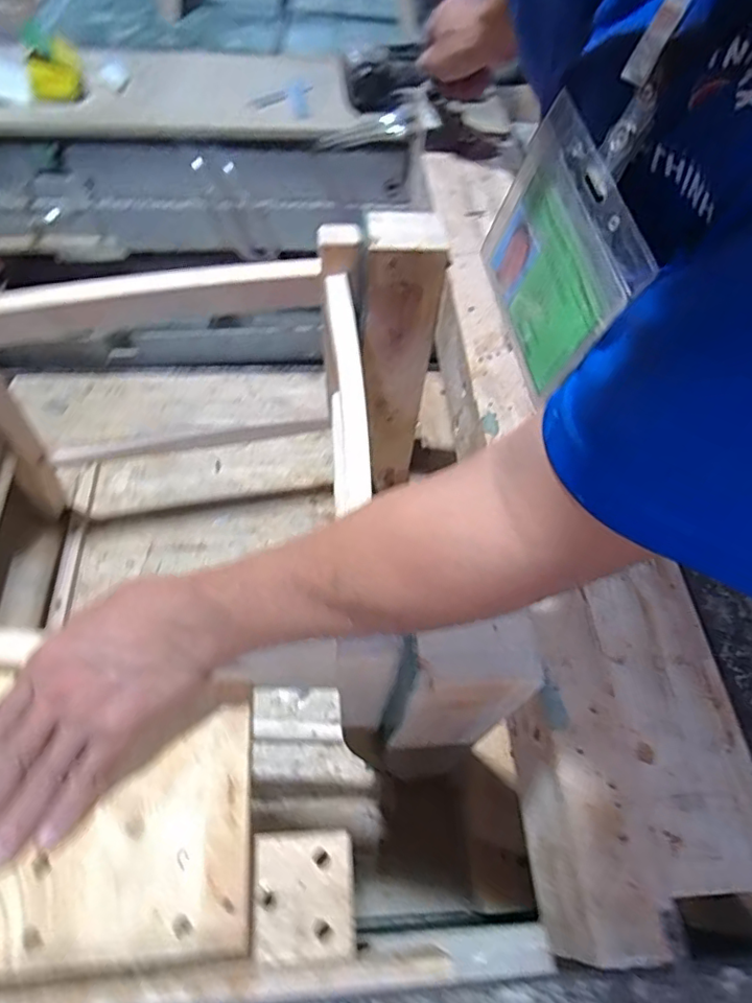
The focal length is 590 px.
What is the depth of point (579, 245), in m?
0.250
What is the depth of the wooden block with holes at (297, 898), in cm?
36.2
